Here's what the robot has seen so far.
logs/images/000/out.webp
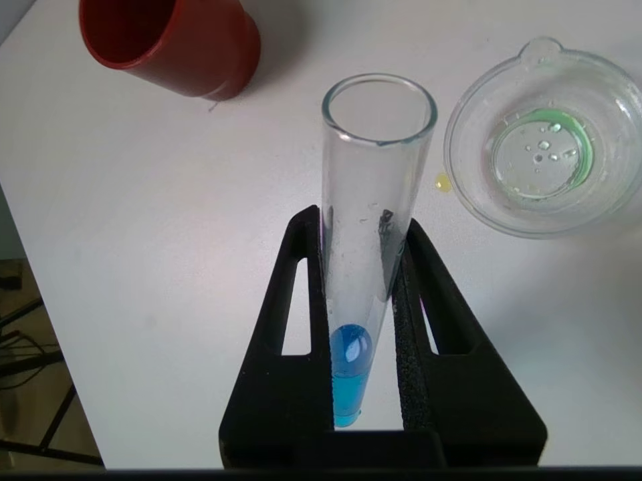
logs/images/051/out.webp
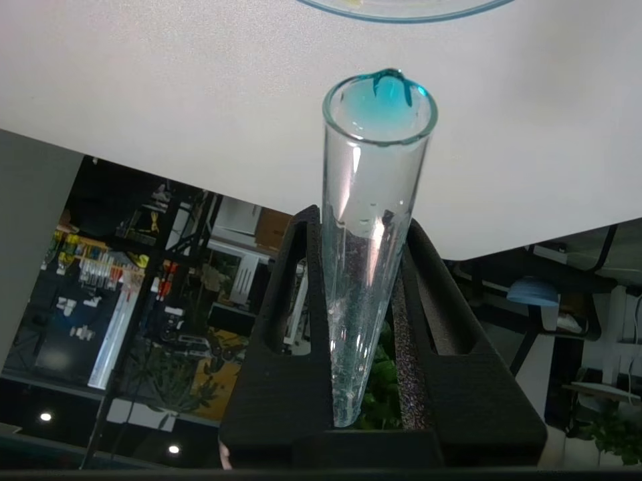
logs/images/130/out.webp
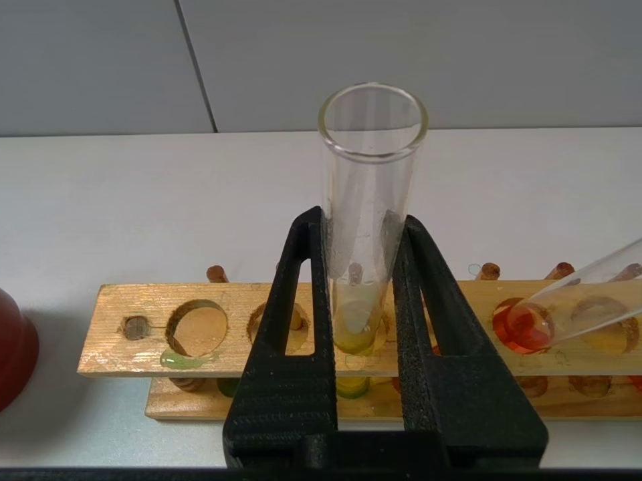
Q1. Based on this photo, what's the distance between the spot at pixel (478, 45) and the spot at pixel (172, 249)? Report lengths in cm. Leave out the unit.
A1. 24.4

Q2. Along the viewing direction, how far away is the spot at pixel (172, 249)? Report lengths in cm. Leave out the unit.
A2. 28.7

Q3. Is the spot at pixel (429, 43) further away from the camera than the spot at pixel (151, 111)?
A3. no

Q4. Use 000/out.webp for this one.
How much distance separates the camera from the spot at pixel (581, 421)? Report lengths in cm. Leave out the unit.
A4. 23.1

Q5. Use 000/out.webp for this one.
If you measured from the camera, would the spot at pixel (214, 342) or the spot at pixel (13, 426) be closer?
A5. spot at pixel (214, 342)

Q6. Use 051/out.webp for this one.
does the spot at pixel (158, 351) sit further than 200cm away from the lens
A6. yes

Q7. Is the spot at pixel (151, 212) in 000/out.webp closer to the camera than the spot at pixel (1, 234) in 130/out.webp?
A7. no

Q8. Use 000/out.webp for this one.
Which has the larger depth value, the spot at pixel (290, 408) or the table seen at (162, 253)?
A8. table seen at (162, 253)

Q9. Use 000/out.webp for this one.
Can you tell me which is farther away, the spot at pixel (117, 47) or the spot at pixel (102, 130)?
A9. spot at pixel (102, 130)

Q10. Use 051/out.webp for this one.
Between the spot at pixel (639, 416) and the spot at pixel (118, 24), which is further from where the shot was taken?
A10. spot at pixel (639, 416)

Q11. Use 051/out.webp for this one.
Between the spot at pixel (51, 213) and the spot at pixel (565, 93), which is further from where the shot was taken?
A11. spot at pixel (51, 213)

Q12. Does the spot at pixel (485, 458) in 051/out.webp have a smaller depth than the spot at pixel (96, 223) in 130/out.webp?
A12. yes

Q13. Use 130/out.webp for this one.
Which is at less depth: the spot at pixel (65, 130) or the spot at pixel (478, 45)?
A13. spot at pixel (478, 45)

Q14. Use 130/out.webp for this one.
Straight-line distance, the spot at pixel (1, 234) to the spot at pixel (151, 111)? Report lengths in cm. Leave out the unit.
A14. 13.8

